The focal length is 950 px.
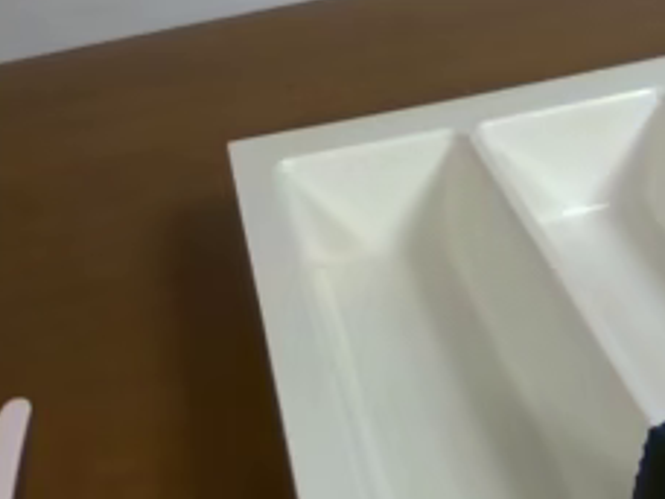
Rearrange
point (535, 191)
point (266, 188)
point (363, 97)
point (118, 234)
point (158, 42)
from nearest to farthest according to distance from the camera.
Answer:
point (266, 188)
point (535, 191)
point (118, 234)
point (363, 97)
point (158, 42)

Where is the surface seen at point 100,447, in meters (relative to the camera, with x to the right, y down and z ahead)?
(-0.081, 0.068, 0.329)

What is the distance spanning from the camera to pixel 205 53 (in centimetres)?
56.9

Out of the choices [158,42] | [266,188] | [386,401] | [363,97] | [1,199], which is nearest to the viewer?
[386,401]

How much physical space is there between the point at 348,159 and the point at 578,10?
0.247m

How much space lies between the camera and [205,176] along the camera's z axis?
460mm

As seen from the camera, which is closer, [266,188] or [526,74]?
[266,188]

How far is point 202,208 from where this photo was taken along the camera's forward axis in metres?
0.437

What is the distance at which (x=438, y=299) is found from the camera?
373 millimetres

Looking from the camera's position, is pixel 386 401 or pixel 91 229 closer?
pixel 386 401

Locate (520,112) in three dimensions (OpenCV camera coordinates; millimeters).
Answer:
(73, -55, 384)

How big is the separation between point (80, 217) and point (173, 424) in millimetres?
147

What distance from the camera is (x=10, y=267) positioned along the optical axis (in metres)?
0.416

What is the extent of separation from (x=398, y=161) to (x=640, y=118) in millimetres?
97

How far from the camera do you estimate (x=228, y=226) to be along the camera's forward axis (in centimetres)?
42.4

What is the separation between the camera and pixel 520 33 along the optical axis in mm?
541

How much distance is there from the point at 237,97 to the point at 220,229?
122 mm

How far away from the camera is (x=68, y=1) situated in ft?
1.907

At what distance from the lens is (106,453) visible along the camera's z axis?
1.075 ft

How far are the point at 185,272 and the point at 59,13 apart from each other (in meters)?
0.269

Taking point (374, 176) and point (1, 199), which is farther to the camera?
point (1, 199)

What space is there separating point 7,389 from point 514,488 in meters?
0.185

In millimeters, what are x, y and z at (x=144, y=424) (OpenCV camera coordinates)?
(-67, 61, 336)
